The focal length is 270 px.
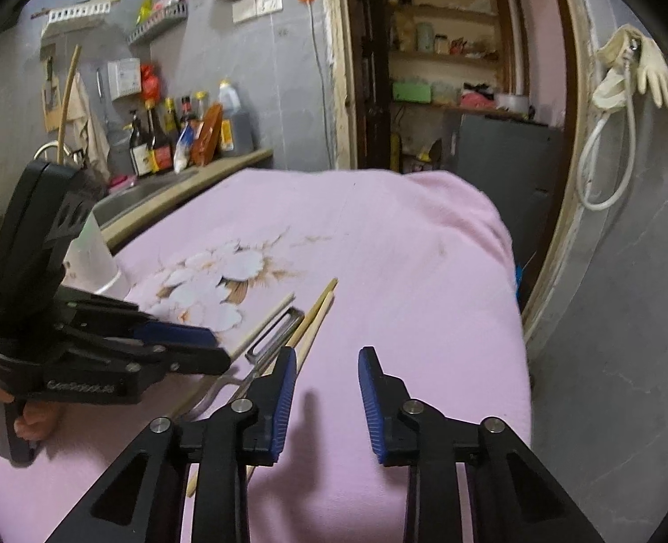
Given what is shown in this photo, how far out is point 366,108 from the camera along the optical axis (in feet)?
3.926

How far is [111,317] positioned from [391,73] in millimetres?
2069

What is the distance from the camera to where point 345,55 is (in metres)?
0.571

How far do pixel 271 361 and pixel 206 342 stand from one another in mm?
48

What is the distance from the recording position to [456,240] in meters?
0.260

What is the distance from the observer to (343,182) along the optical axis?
0.407m

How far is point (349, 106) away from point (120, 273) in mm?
694

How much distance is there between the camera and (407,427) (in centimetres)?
7.1

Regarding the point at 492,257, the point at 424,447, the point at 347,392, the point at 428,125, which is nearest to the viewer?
the point at 424,447

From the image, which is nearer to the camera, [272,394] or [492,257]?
[272,394]

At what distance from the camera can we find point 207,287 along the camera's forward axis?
0.229 meters

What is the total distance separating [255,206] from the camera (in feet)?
1.201

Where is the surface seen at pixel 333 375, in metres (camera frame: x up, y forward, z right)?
(-0.061, 0.153, 0.000)

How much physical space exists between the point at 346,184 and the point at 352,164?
0.409 meters

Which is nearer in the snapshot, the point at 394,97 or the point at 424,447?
the point at 424,447

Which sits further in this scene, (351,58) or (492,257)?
(351,58)

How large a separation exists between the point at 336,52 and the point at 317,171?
37.2 cm

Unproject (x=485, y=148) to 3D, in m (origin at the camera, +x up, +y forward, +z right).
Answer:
(0.471, 0.849, 0.579)

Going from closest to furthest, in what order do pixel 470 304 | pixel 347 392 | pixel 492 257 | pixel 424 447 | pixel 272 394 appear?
pixel 424 447
pixel 272 394
pixel 347 392
pixel 470 304
pixel 492 257

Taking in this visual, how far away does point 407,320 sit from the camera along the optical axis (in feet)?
0.604

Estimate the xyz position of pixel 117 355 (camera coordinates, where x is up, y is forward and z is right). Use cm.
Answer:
(-3.8, 9.4, -10.1)

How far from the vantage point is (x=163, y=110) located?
2.441ft

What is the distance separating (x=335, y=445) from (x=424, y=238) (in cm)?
21.4
